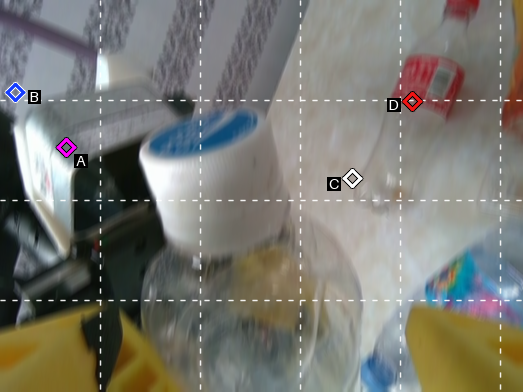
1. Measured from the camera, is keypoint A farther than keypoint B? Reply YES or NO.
NO
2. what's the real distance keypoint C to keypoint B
56.6 centimeters or so.
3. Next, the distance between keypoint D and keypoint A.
approx 32.2 centimeters
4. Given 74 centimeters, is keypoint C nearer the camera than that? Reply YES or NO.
YES
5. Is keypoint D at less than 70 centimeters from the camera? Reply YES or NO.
YES
